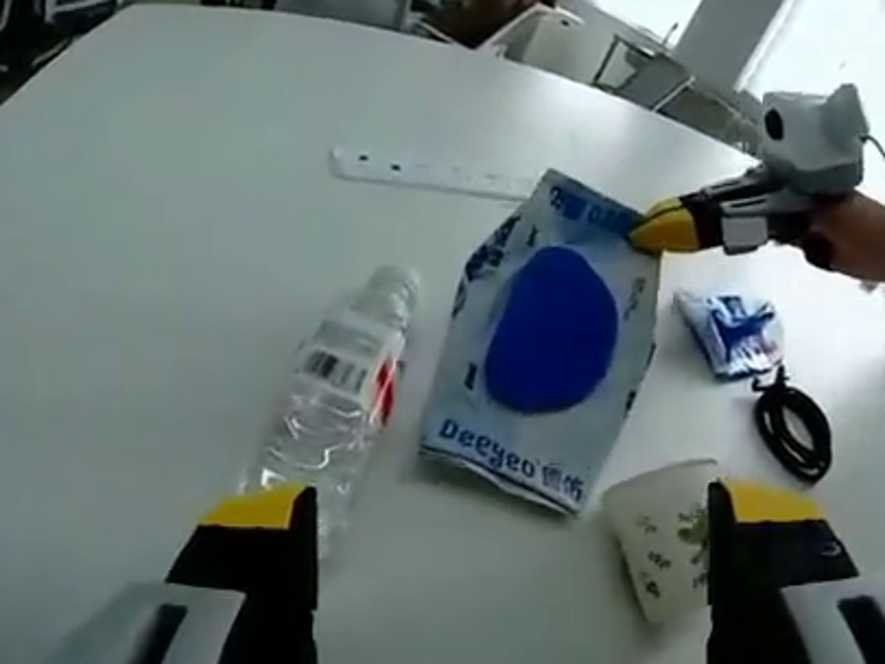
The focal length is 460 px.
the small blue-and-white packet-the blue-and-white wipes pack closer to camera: The blue-and-white wipes pack
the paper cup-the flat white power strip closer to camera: The paper cup
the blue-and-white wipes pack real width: 13.1 centimetres
